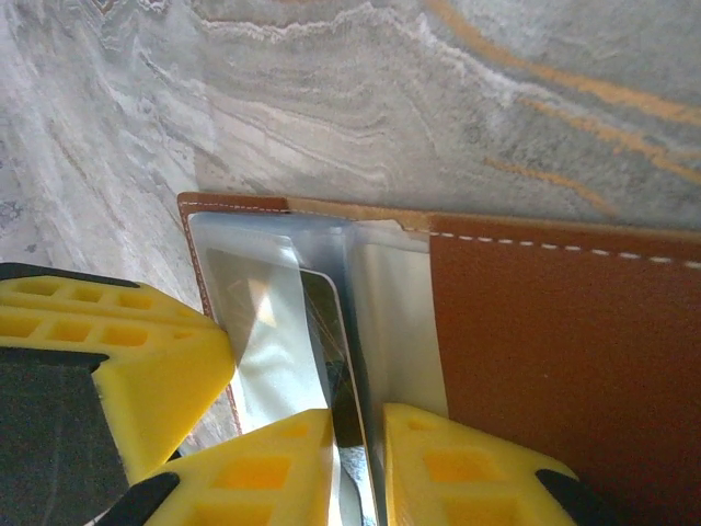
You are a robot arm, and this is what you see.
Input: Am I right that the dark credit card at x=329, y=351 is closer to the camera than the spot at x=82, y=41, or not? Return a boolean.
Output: true
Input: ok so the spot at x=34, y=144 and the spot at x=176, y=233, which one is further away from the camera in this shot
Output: The spot at x=34, y=144 is further.
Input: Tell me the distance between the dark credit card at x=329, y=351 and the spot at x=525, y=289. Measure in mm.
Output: They're about 45 mm apart.
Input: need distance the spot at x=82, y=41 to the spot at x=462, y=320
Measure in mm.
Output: Best guess: 192 mm.
